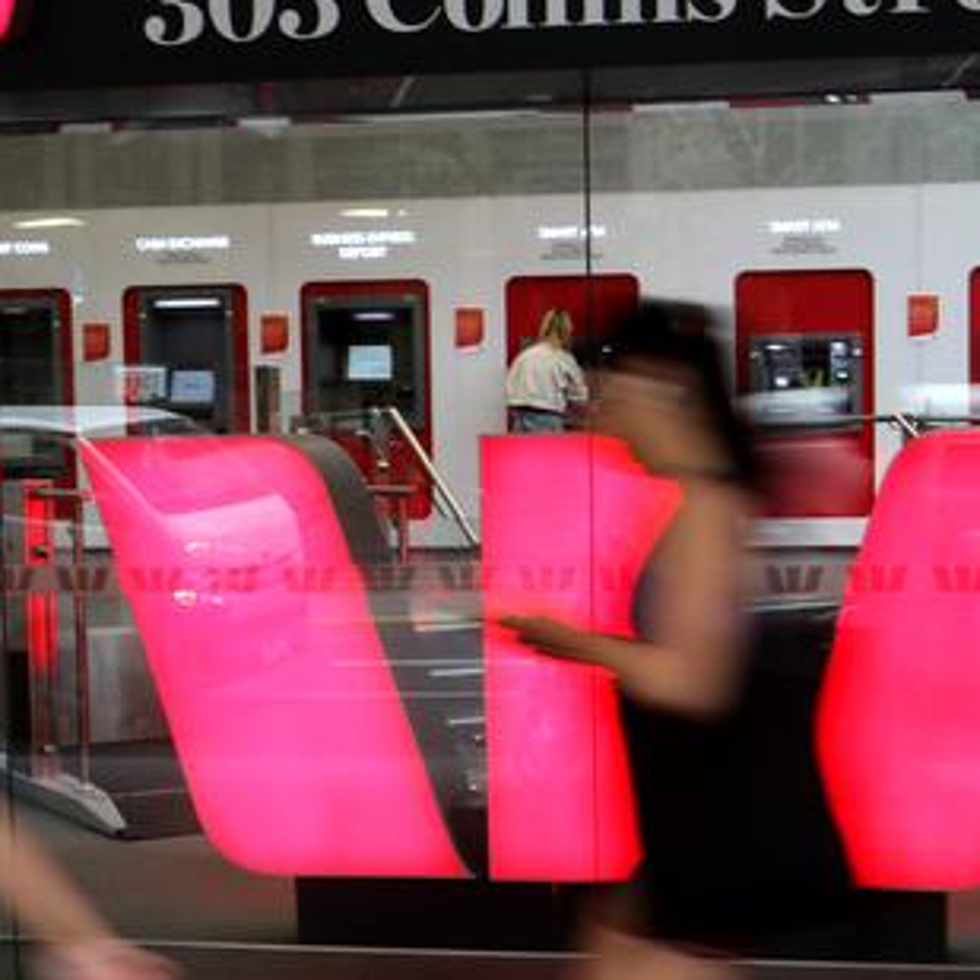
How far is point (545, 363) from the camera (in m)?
6.715
